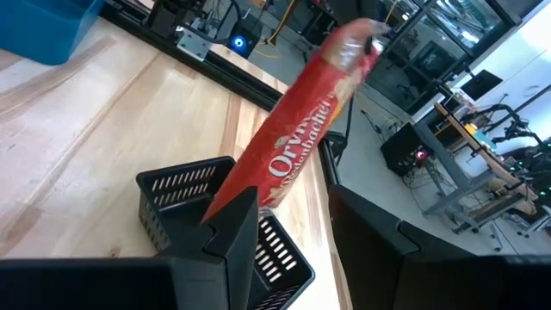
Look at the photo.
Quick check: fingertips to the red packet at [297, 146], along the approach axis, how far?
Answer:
Roughly 4.4 cm ahead of the tips.
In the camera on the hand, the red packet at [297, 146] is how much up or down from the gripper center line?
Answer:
Approximately 0.7 cm up.
